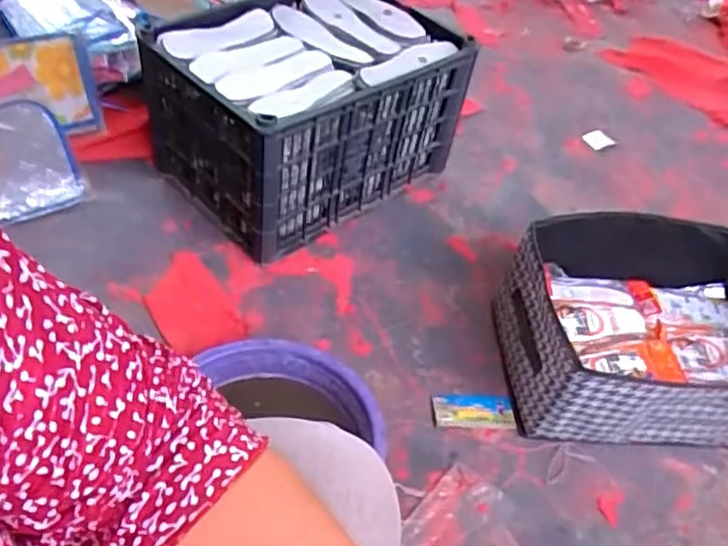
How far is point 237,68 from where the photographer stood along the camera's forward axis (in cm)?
115.5

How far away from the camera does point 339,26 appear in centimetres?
131.2

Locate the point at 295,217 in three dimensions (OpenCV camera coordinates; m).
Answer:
(-0.123, -0.098, 1.194)

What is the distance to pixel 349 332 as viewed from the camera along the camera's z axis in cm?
108.2

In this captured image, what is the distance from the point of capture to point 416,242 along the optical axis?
4.169ft

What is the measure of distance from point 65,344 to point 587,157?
1.486 meters

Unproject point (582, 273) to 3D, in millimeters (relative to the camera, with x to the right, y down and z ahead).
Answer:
(374, 3, 1153)

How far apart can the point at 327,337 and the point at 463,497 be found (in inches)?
13.16

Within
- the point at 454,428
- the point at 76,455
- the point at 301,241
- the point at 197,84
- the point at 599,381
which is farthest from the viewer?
the point at 301,241

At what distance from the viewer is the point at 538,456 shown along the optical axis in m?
0.958

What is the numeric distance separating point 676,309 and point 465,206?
449mm

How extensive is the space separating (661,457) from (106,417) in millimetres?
924

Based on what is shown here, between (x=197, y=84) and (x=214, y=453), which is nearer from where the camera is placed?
(x=214, y=453)

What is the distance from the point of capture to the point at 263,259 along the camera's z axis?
1202 mm

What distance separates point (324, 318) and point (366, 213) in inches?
11.80

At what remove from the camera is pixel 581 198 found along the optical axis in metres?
1.473

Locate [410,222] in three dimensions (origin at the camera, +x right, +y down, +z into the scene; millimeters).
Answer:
(90, -97, 1312)

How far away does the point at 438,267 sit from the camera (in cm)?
122.9

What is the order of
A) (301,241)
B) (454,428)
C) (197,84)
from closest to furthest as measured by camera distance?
(454,428) < (197,84) < (301,241)

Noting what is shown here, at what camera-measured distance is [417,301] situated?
3.813ft

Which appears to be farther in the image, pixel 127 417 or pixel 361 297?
pixel 361 297

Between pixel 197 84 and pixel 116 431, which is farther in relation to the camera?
pixel 197 84

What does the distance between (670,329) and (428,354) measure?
400 millimetres
